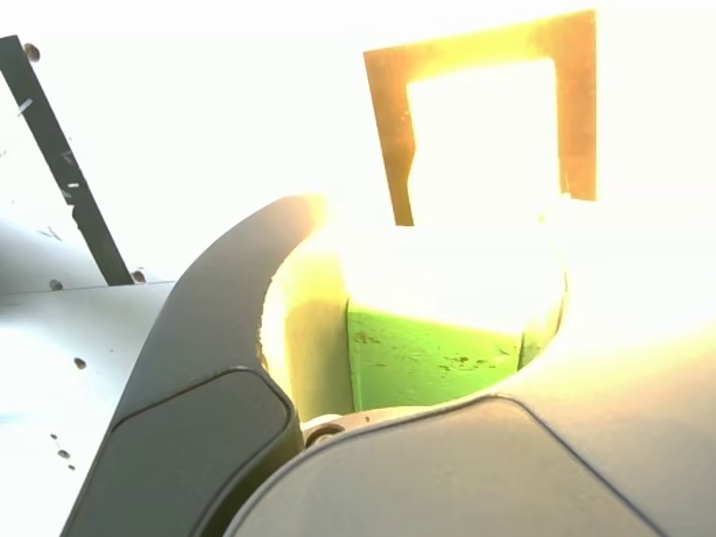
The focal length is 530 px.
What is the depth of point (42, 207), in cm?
31.6
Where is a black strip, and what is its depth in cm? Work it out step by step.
Location: (8, 51)
Opposite edges: (1, 38), (123, 284)
Span in pixels = √((123 - 1)² + (284 - 38)²) = 275 px
True span ≈ 14.8 cm
Depth = focal length · true span / span in pixels = 530 · 14.8 / 275 = 28.5 cm
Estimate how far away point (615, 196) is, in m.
0.245
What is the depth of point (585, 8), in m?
0.210
